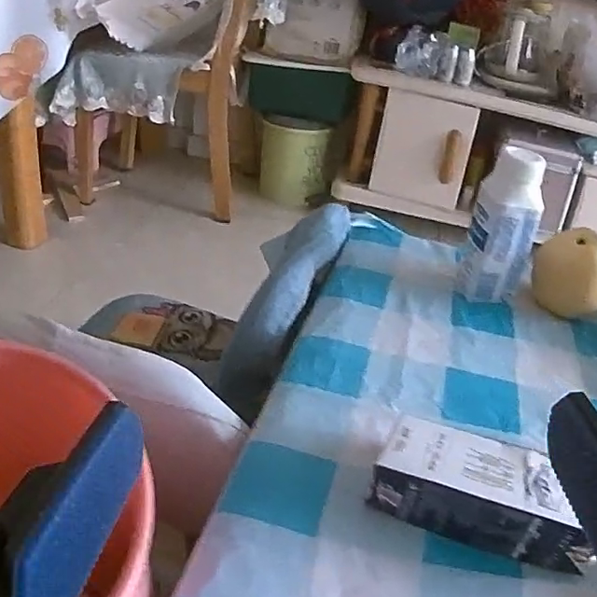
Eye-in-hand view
Q1. If I drew a straight line from the white bottle seen at 510,200 to the blue cushion seen at 261,339, how long would it be? Give it in centimeters.
A1. 22.6

Q2. What's the white bottle seen at 510,200's width? Give it in centimeters.
A2. 5.6

Q3. Can you tell how far the blue cushion seen at 261,339 is from the camera? Give it in centimeters.
A3. 42.8

